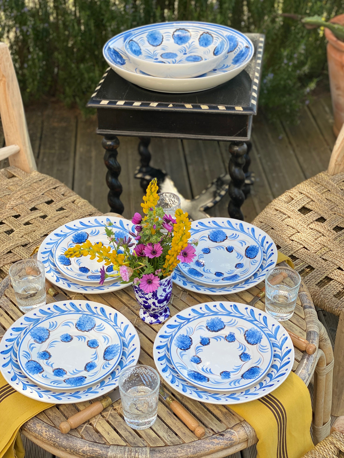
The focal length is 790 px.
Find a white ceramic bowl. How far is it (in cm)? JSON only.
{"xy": [177, 50], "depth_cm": 220.3}
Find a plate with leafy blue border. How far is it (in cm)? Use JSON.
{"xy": [224, 314], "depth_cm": 160.2}
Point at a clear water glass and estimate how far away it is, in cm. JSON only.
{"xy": [139, 395], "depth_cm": 141.1}
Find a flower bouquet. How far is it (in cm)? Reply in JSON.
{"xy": [146, 255], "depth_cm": 150.0}
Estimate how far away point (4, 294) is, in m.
1.68
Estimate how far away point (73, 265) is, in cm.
173.3
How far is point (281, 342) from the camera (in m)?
1.54
